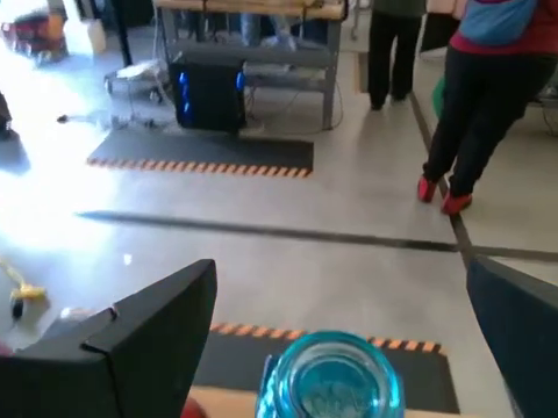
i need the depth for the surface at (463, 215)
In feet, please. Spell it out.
Seven feet.
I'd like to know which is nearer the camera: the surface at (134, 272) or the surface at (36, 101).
The surface at (134, 272).
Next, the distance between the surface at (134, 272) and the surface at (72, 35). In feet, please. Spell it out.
Twelve feet.
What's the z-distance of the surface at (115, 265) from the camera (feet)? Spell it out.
Six feet.
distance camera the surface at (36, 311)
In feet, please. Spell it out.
Five feet.
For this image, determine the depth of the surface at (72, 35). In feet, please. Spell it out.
Fourteen feet.
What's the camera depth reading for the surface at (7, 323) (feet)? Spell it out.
Five feet.
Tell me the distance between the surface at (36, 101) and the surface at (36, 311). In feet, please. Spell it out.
Eight feet.
